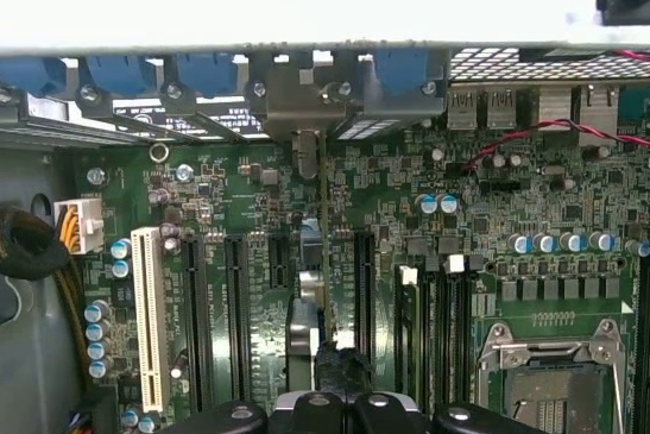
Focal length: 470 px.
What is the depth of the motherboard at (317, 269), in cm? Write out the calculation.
Real size: about 27.5 cm
Opposite edges: (84, 259), (639, 283)
Apparent size = sqrt((639 - 84)^2 + (283 - 259)^2) = 556 px
Distance = focal length * real size / apparent size = 470 * 27.5 / 556 = 23.2 cm
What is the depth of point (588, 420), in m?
0.239
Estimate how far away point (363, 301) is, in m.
0.227
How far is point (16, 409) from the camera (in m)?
0.184
